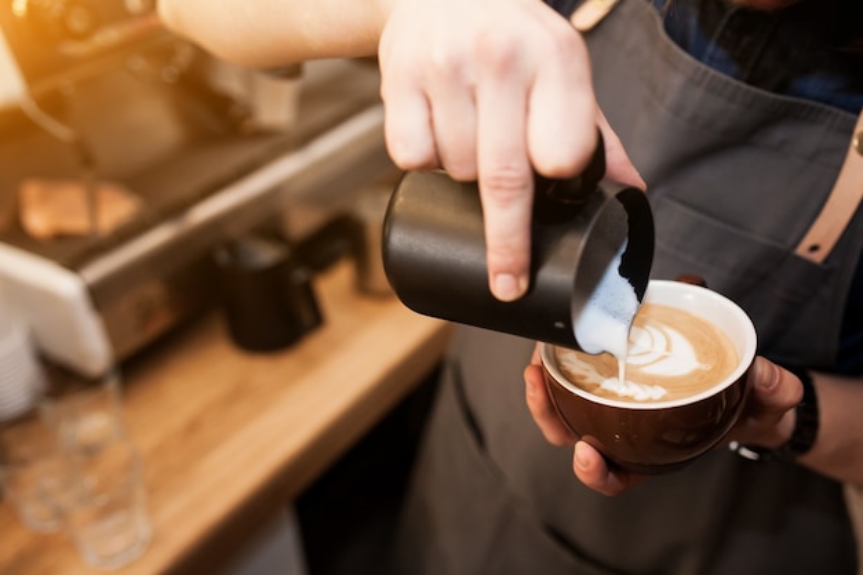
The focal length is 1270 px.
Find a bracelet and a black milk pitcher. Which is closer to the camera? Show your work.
Bracelet: pixel (800, 428), depth: about 65.7 cm
Black milk pitcher: pixel (556, 251), depth: about 48.4 cm
Depths: 48.4 < 65.7
Answer: black milk pitcher
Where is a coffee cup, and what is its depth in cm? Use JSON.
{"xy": [659, 379], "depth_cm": 58.4}
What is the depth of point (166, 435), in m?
0.843
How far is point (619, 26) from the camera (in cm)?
67.8
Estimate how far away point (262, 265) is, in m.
0.883
